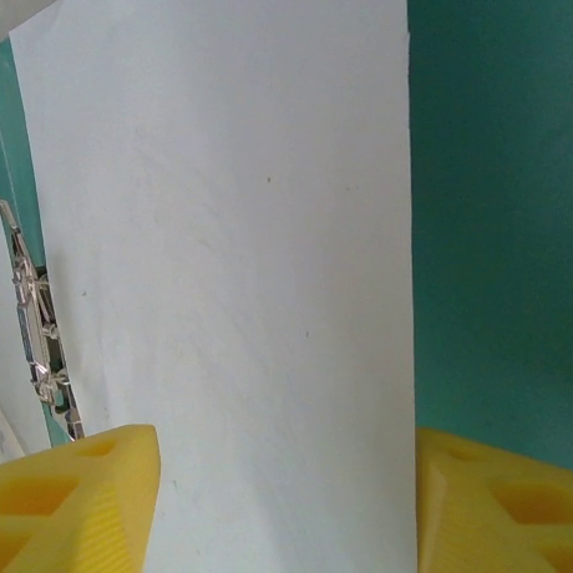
- Viewed in portrait after an anticlockwise quarter-turn, does the metal clip lie toward the top or bottom?
= bottom
- Within the frame, could more equal-width items be lined up side by side to the left of the metal clip than to its right?
= no
